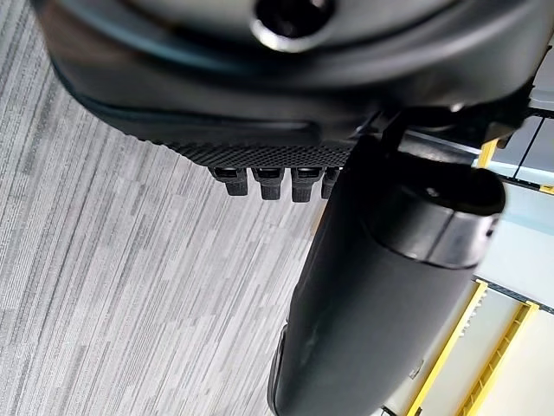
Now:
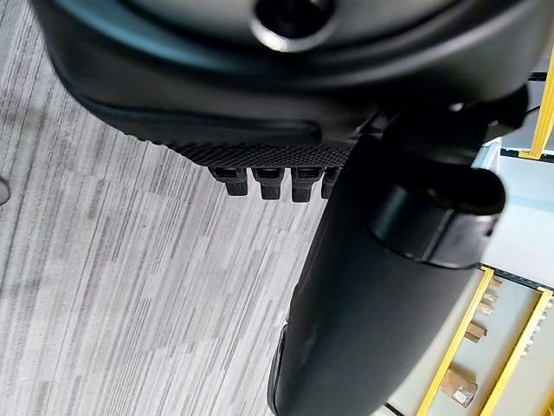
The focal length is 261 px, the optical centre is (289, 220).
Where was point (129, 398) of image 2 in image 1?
[143, 362]
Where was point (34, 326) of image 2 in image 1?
[82, 300]
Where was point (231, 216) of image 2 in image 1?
[234, 213]
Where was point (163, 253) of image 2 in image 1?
[181, 243]
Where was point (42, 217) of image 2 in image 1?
[99, 214]
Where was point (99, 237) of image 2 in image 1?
[138, 229]
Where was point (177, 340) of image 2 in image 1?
[184, 314]
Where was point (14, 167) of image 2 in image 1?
[83, 176]
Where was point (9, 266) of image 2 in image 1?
[71, 252]
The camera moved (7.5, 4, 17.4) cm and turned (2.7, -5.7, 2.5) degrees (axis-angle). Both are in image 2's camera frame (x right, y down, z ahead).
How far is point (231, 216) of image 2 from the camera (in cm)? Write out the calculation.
Same point in image 1: (234, 213)
Lens distortion: small
With the camera's turn undone = (234, 213) rotated by (-2.7, 5.7, -2.5) degrees = (261, 227)
Shift in x = 261 - 231 = 30 px
Pixels from centre = 261 - 289 = -28 px
Depth = (focal length * move right - pixels from centre * move ahead) / shift = (261 * 7.5 - (-28) * 17.4) / 30 = (1957.5 - (-487.2)) / 30 = 2444.7 / 30 = 81.5 cm
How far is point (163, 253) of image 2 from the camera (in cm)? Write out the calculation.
Same point in image 1: (181, 243)
Lens distortion: small
With the camera's turn undone = (181, 243) rotated by (-2.7, 5.7, -2.5) degrees = (211, 258)
Shift in x = 211 - 163 = 48 px
Pixels from centre = 211 - 289 = -78 px
Depth = (focal length * move right - pixels from centre * move ahead) / shift = (261 * 7.5 - (-78) * 17.4) / 48 = (1957.5 - (-1357.2)) / 48 = 3314.7 / 48 = 69.1 cm
